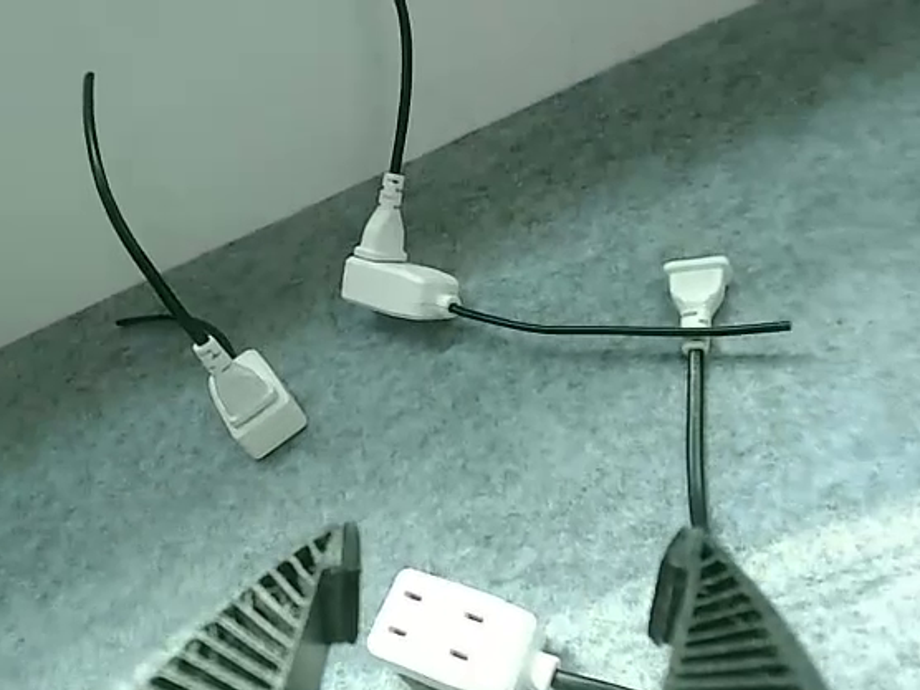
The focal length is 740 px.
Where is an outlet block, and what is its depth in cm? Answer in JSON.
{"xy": [455, 637], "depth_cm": 21.9}
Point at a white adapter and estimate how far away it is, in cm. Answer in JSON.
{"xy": [397, 285], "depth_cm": 31.6}
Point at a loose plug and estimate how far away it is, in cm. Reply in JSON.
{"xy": [697, 285], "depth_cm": 27.5}
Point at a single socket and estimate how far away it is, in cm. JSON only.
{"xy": [255, 402], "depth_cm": 31.2}
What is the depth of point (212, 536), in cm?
31.1
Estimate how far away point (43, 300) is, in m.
0.46
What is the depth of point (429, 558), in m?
0.26
